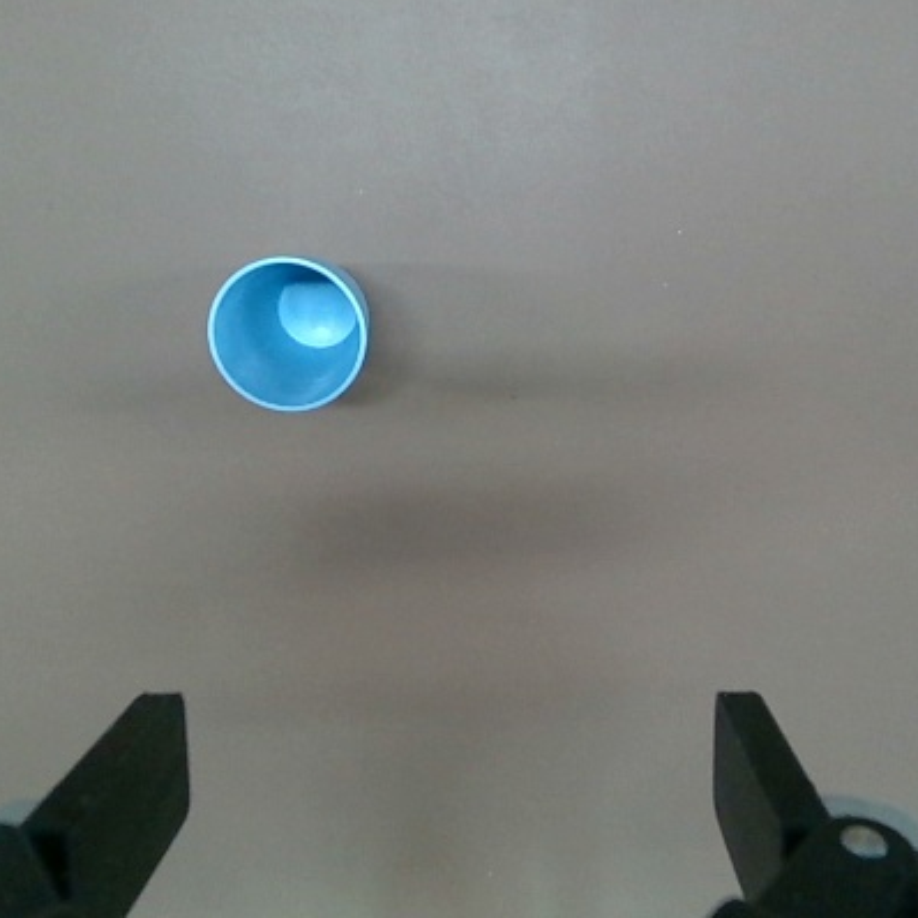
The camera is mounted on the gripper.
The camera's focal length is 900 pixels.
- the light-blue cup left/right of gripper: left
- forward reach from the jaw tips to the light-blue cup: 0.39 metres
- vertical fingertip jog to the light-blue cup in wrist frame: 0.06 metres up
